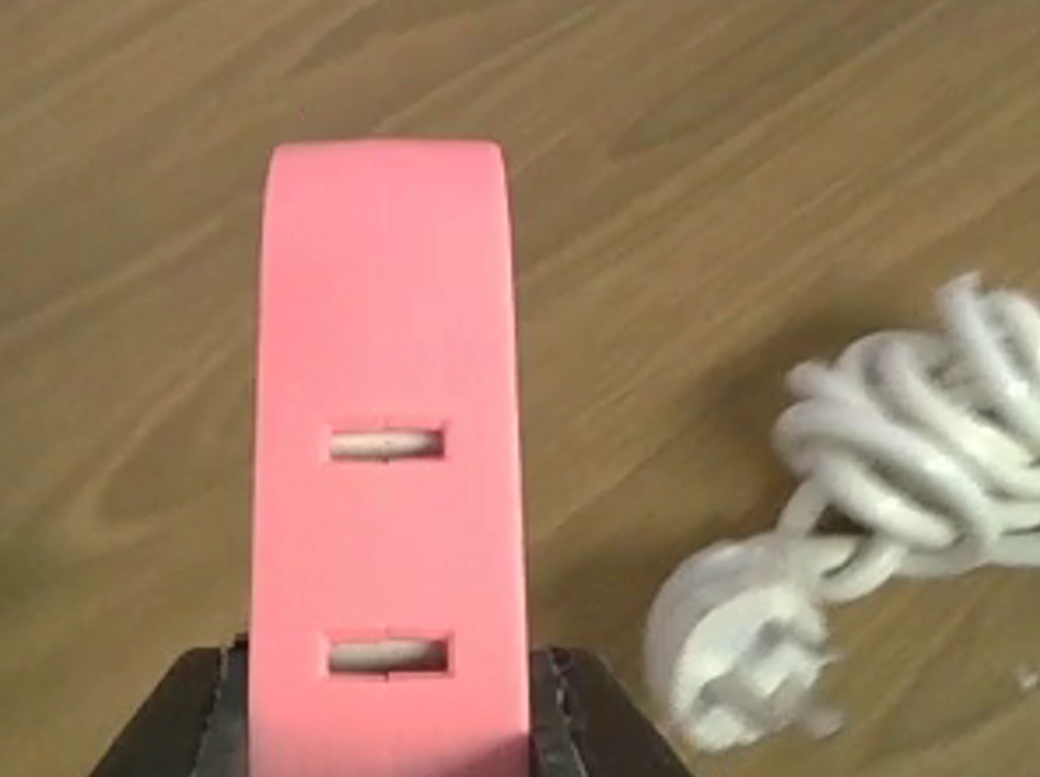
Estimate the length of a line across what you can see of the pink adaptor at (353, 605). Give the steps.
Physical size: about 1.6 cm
Edge pixels: (253, 605), (523, 605)
Size in pixels = 523 - 253 = 270 px
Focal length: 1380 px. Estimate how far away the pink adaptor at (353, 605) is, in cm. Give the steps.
Distance from the camera = focal length * physical size / size in pixels = 1380 * 1.6 / 270 = 8.2 cm
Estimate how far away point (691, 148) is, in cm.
35.5
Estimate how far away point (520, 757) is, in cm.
7.5
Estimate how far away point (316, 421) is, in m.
0.09
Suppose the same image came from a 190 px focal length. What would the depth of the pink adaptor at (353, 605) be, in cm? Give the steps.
Distance from the camera = focal length * physical size / size in pixels = 190 * 1.6 / 270 = 1.1 cm
